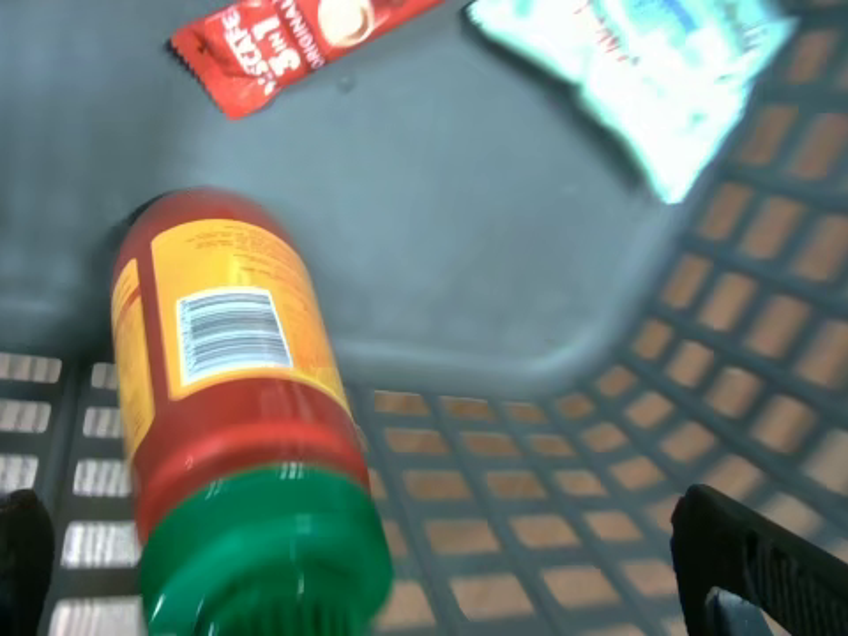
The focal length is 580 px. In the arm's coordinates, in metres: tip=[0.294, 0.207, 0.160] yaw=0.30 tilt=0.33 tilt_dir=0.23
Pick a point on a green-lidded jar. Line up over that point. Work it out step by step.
Green-lidded jar: at (265, 564)
Spot straight below the gripper: (248, 239)
Error right in the image ≈ -0.018 m, after correcting for the viewing angle (in raw pixels, the point is right of the landing spot)
Error up in the image ≈ -0.006 m
Image right, in the arm's axes = (cos(yaw), sin(yaw)) = (cos(0.30), sin(0.30)) = (0.955, 0.296)
Image up, in the arm's axes = (-sin(yaw), cos(yaw)) = (-0.296, 0.955)
Move = error right * image right + error up * image up = -0.018 * (0.955, 0.296) + (-0.006) * (-0.296, 0.955) = (-0.015, -0.011) m
Target = tip + move = (0.294, 0.207) + (-0.015, -0.011) = (0.279, 0.196) m
Length of the move = sqrt((-0.015)^2 + (-0.011)^2) = 0.019 m
Lined up before the move (within 0.02 m)? 0.019 < 0.02, so yes
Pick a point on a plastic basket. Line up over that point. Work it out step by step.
Plastic basket: at (741, 378)
Spot straight below the gripper: (248, 239)
Error right in the image ≈ 0.189 m
Error up in the image ≈ -0.058 m
Image right, in the arm's axes = (cos(yaw), sin(yaw)) = (cos(0.30), sin(0.30)) = (0.955, 0.296)
Image up, in the arm's axes = (-sin(yaw), cos(yaw)) = (-0.296, 0.955)
Move = error right * image right + error up * image up = 0.189 * (0.955, 0.296) + (-0.058) * (-0.296, 0.955) = (0.198, 0.001) m
Target = tip + move = (0.294, 0.207) + (0.198, 0.001) = (0.492, 0.208) m
Length of the move = sqrt(0.198^2 + 0.001^2) = 0.198 m
Lined up before the move (within 0.02 m)? 0.198 >= 0.02, so no
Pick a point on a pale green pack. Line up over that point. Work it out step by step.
Pale green pack: at (663, 60)
Spot straight below the gripper: (248, 239)
Error right in the image ≈ 0.155 m
Error up in the image ≈ 0.062 m
Image right, in the arm's axes = (cos(yaw), sin(yaw)) = (cos(0.30), sin(0.30)) = (0.955, 0.296)
Image up, in the arm's axes = (-sin(yaw), cos(yaw)) = (-0.296, 0.955)
Move = error right * image right + error up * image up = 0.155 * (0.955, 0.296) + 0.062 * (-0.296, 0.955) = (0.130, 0.105) m
Target = tip + move = (0.294, 0.207) + (0.130, 0.105) = (0.424, 0.312) m
Length of the move = sqrt(0.130^2 + 0.105^2) = 0.167 m
Lined up before the move (within 0.02 m)? 0.167 >= 0.02, so no
